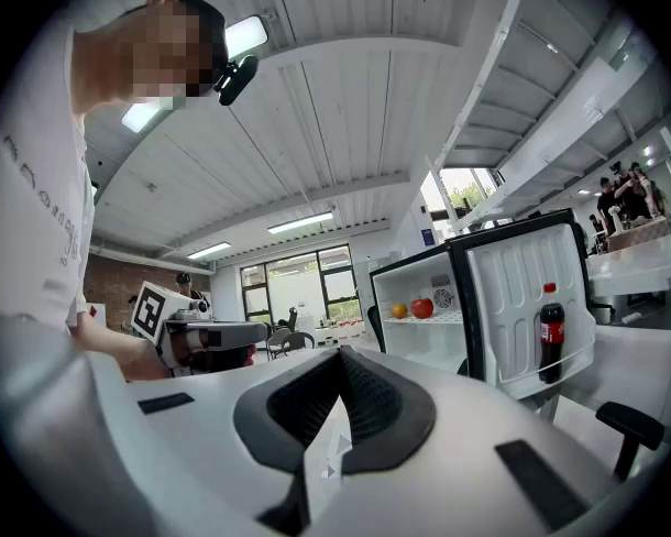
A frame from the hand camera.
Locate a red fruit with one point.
422,307
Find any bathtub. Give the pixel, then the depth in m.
This photo doesn't show any bathtub.
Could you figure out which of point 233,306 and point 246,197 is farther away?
The farther one is point 233,306.
